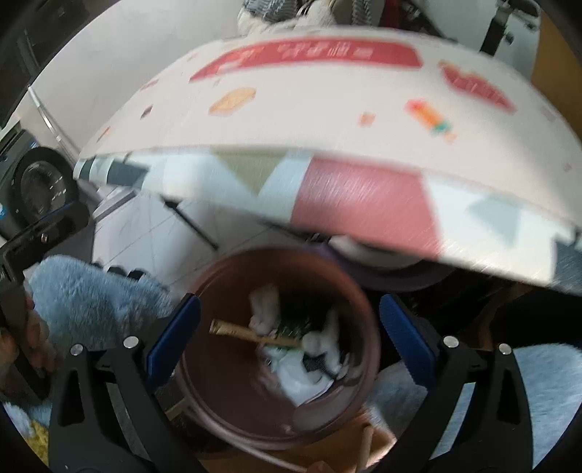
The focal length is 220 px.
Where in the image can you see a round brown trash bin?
(233, 397)

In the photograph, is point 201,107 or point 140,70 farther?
point 140,70

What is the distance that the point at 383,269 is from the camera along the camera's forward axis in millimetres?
387

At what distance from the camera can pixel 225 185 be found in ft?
0.476

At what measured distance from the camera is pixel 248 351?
42.9 centimetres

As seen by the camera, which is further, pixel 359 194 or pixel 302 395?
pixel 302 395

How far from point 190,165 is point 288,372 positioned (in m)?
0.354

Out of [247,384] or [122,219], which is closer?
[247,384]

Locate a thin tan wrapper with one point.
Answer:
(236, 332)

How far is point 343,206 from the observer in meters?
0.119

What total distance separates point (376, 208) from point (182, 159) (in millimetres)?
157

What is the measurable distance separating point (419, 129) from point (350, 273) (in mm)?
310

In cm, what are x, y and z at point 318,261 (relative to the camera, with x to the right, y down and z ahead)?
(3.3, 3.5, 27.2)

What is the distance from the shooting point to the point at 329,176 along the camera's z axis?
12.6 centimetres

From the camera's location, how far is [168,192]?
16.4cm

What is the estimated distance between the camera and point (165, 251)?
0.770 metres

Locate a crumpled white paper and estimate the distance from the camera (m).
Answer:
(295,378), 0.321 m

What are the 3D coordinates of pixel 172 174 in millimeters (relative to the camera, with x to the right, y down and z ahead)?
(-101, -50, 166)

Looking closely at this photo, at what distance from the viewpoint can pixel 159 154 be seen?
0.183 metres

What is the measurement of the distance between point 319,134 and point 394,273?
1.075 feet
